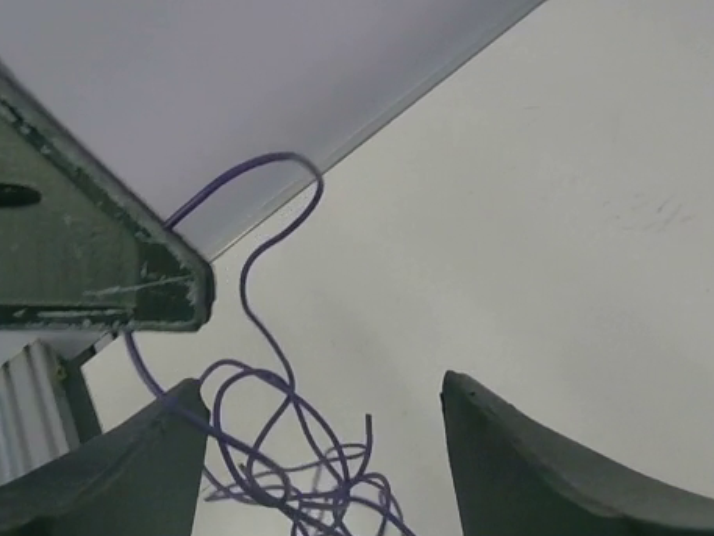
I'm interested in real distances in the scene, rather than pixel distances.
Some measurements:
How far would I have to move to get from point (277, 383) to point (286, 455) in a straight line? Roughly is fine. 6 cm.
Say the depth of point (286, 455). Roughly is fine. 45 cm.
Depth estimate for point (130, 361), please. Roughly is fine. 57 cm.
